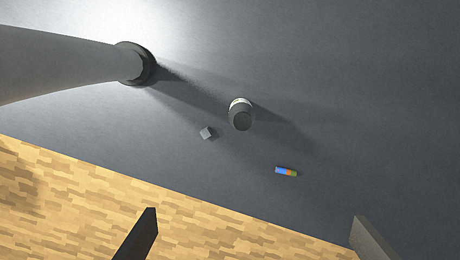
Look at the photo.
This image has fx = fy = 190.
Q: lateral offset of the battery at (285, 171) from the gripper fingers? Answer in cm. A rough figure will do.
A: right: 11 cm
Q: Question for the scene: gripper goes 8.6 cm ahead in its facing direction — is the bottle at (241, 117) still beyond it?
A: yes
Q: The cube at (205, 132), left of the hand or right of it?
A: left
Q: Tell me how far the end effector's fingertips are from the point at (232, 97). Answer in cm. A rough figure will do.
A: approximately 35 cm
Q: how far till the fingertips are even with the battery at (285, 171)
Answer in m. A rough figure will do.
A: approximately 0.33 m
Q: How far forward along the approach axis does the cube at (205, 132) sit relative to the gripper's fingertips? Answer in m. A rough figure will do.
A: approximately 0.32 m
